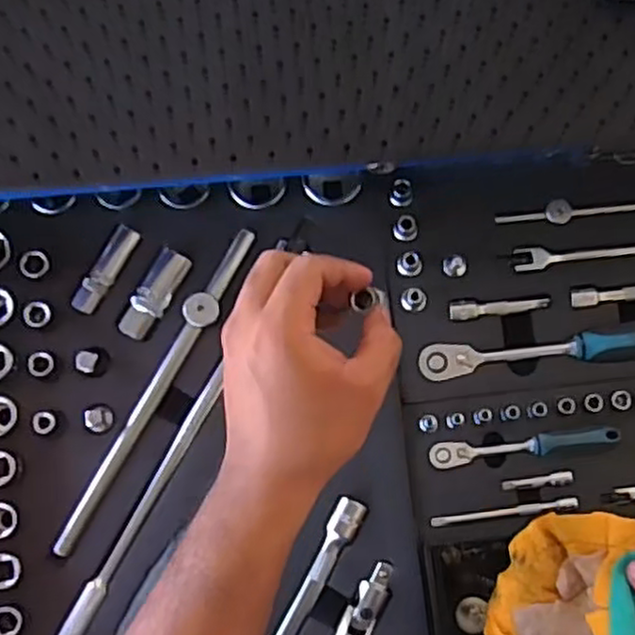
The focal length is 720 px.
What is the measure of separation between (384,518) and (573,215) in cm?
25.6

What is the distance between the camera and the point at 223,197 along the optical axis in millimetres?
523

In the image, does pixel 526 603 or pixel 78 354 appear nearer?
pixel 526 603

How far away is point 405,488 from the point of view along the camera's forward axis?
0.481 m

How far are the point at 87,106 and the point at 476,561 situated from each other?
15.31 inches

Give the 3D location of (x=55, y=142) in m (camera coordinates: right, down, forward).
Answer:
(-0.151, -0.101, 0.459)

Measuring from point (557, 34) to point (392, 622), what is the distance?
15.50 inches

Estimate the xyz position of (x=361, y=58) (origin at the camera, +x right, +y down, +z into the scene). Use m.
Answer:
(0.030, -0.158, 0.464)

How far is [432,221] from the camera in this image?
1.702 feet

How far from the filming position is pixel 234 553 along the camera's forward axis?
35.2 cm

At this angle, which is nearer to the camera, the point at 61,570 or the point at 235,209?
the point at 61,570

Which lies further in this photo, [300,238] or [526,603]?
[300,238]

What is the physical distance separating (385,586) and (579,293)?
246 mm

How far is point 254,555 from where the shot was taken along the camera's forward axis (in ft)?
1.174

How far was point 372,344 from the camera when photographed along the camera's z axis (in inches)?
15.30

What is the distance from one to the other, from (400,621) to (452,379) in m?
0.167

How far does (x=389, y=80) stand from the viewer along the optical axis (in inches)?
18.10

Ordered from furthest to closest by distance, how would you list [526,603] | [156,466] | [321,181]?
1. [321,181]
2. [156,466]
3. [526,603]

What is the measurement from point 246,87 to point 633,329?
306 millimetres

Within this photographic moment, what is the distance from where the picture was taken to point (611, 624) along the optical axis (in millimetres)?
367

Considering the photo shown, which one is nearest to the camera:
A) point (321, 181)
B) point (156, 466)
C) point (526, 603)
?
point (526, 603)

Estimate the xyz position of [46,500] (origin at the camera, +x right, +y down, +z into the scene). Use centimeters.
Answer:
(-17.5, 12.2, 48.7)

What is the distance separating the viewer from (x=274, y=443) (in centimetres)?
36.4
